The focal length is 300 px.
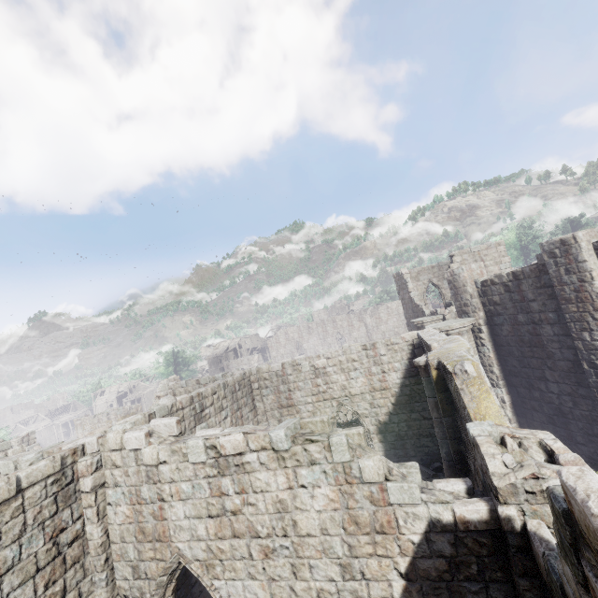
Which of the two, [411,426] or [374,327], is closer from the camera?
[411,426]

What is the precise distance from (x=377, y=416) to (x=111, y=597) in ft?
37.4

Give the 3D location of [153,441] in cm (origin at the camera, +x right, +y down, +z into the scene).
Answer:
(-338, 331, 695)

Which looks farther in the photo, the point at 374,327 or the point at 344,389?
the point at 374,327

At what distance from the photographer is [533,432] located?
5.43 metres

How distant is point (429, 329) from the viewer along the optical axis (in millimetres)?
13531

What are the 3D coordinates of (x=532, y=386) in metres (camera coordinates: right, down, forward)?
(10.06, 3.77, 12.90)

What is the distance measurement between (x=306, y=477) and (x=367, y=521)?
1297 mm

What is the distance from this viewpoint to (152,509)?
6.85 metres

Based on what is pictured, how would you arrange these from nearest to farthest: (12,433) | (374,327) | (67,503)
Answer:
(67,503) < (374,327) < (12,433)

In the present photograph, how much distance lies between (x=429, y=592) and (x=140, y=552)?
620 centimetres

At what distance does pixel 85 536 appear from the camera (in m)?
6.99

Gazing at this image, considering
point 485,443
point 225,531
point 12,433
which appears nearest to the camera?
point 485,443

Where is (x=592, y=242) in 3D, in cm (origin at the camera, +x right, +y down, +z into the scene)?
(965, -186, 982)

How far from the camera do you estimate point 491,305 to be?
549 inches

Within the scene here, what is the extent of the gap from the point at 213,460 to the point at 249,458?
2.85 ft

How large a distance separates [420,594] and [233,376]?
1171 cm

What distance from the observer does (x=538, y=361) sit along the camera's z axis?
1239 cm

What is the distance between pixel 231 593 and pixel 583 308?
13094 millimetres

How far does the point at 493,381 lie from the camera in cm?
1427

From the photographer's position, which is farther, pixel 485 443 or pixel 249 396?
pixel 249 396

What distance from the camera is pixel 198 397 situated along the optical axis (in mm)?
11938

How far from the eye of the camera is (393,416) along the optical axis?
47.6 ft
